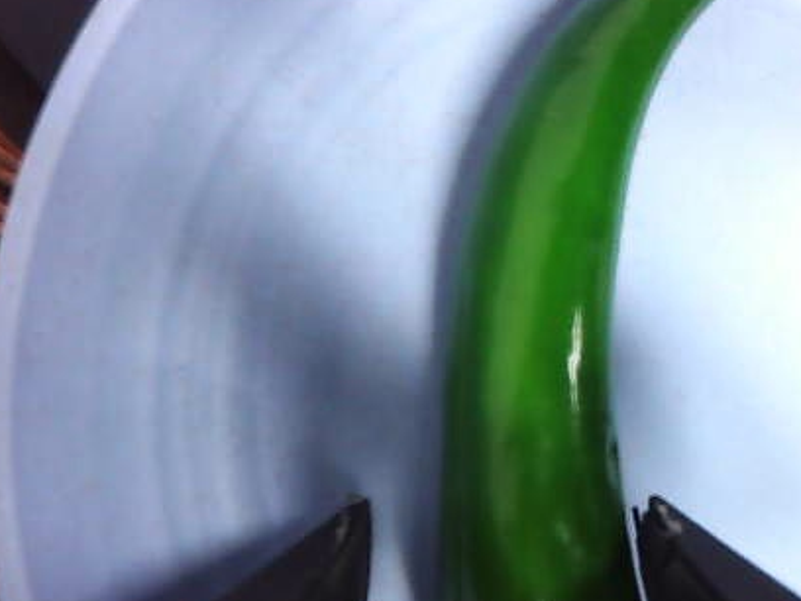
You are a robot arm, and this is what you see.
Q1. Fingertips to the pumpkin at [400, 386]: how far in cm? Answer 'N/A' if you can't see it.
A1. N/A

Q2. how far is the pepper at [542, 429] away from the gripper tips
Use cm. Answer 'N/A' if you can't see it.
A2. 2 cm

